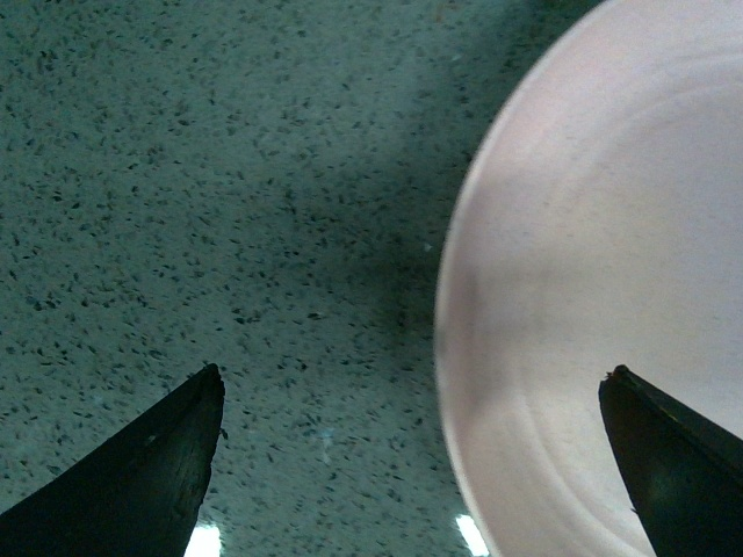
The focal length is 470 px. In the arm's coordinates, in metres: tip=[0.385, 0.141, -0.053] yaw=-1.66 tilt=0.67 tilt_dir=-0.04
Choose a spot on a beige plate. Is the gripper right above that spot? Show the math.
Beige plate: at (594, 250)
Going straight down, the gripper lands at: (402, 373)
Offset right in the image ≈ 0.060 m
Offset up in the image ≈ 0.039 m
Image right, in the arm's axes = (cos(yaw), sin(yaw)) = (cos(-1.66), sin(-1.66)) = (-0.089, -0.996)
Image up, in the arm's axes = (-sin(yaw), cos(yaw)) = (0.996, -0.089)
Move = offset right × image right + offset up × image up = 0.060 × (-0.089, -0.996) + 0.039 × (0.996, -0.089) = (0.034, -0.063) m
Goal = tip + move = (0.385, 0.141) + (0.034, -0.063) = (0.419, 0.078) m
Distance to move = √(0.034² + (-0.063)²) = 0.072 m
Lined up (within 0.02 m)? 0.072 ≥ 0.02, so no
